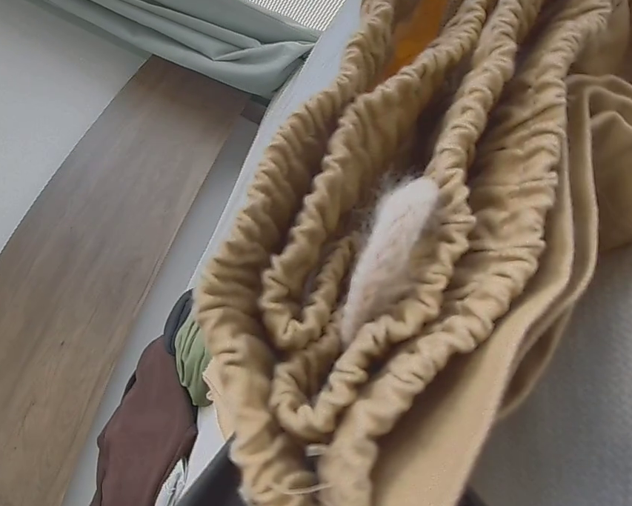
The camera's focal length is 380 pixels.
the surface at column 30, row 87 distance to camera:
39 inches
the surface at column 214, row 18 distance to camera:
40 inches
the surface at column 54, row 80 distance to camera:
40 inches
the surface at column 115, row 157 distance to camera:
40 inches
